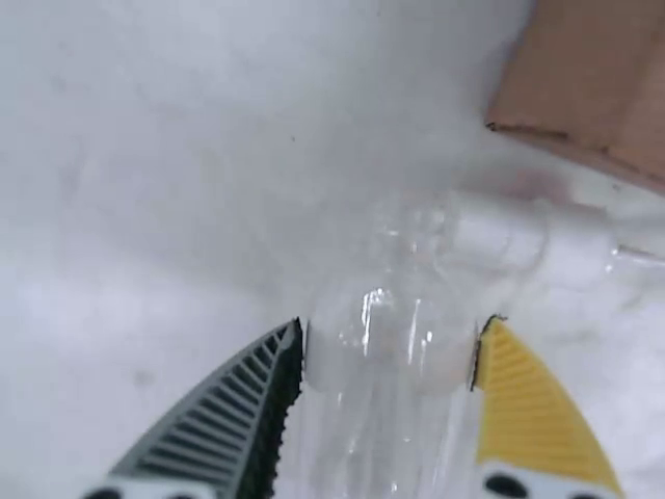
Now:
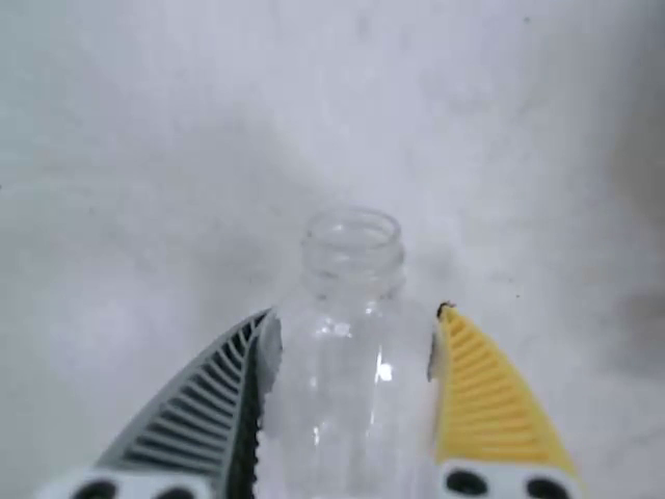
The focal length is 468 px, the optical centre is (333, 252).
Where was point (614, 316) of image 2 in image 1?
[386, 182]
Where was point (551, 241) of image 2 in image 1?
[326, 81]
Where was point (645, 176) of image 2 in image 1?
[432, 22]
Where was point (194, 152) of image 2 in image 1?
out of view
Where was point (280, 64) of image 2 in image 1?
out of view
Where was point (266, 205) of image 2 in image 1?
out of view
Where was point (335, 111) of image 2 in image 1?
out of view
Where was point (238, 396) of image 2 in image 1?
on the gripper
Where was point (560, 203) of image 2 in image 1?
[339, 36]
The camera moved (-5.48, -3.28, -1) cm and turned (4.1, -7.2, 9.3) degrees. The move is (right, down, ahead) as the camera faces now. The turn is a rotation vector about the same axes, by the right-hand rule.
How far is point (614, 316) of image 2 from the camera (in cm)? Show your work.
Match in image 1: (386, 182)
Lens distortion: small
Without the rotation = (386, 182) rotated by (-4.1, 7.2, -9.3) degrees = (436, 202)
Disparity in x = 436 - 614 = -178 px
Pixels from centre = 436 - 333 = 103 px
Depth = (focal length * move right - pixels from centre * move ahead) / disparity = (468 * (-5.48) - 103 * (-1)) / (-178) = (-2564.64 - (-103)) / (-178) = -2461.64 / (-178) = 13.8 cm
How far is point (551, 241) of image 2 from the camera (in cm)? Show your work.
Match in image 1: (326, 81)
Lens distortion: small
Without the rotation = (326, 81) rotated by (-4.1, 7.2, -9.3) degrees = (360, 116)
Disparity in x = 360 - 551 = -191 px
Pixels from centre = 360 - 333 = 27 px
Depth = (focal length * move right - pixels from centre * move ahead) / disparity = (468 * (-5.48) - 27 * (-1)) / (-191) = (-2564.64 - (-27)) / (-191) = -2537.64 / (-191) = 13.3 cm
